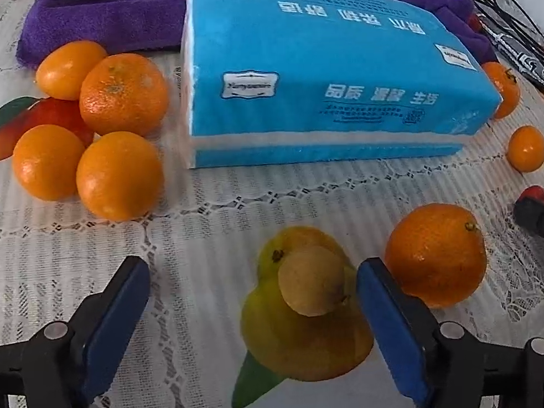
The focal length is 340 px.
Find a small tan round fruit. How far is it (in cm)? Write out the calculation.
Location: (312, 272)
Edges: (278, 280), (345, 280)
Size in the image = 345 - 278 = 67 px
Physical size ≈ 2.4 cm
Distance = focal length × physical size / size in the image = 340 × 2.4 / 67 = 12.2 cm
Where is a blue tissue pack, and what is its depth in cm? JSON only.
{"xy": [294, 72], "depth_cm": 11.4}
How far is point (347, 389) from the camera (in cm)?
10.0
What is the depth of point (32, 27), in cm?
16.1
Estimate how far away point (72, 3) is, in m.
0.187
